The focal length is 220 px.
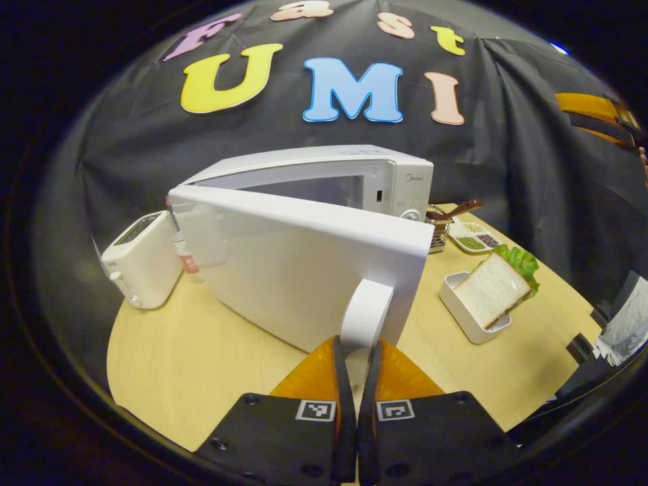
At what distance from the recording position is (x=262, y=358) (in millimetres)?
302

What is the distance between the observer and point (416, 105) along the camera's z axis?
599 mm

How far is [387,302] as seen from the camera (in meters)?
0.122

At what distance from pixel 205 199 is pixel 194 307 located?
334 mm

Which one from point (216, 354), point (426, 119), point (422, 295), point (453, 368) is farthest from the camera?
point (426, 119)

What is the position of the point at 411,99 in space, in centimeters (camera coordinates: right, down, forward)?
(29.6, -61.6, 58.5)

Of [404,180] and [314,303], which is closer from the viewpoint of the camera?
[314,303]

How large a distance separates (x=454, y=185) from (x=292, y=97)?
74.6 centimetres

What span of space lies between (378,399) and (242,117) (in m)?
0.742

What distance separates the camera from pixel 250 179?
0.316 m

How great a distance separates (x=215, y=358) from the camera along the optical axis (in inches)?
11.56

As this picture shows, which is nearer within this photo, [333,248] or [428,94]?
[333,248]

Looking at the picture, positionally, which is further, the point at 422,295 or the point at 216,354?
the point at 422,295

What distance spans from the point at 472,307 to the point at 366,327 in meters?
0.301

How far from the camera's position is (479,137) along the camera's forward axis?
25.88 inches

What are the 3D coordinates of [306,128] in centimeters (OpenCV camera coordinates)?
(-7.1, -41.2, 59.8)

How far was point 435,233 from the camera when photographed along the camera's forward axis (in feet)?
1.583

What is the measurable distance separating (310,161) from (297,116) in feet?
1.331

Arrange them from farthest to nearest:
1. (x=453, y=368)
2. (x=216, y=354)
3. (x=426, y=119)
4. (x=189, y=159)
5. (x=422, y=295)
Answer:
(x=426, y=119) > (x=189, y=159) > (x=422, y=295) > (x=216, y=354) > (x=453, y=368)

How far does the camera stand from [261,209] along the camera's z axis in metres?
0.159

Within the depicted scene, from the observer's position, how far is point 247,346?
1.056 feet

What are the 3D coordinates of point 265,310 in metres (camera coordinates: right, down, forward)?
(-0.079, 0.099, 0.263)

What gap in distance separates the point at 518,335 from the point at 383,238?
41.9 centimetres
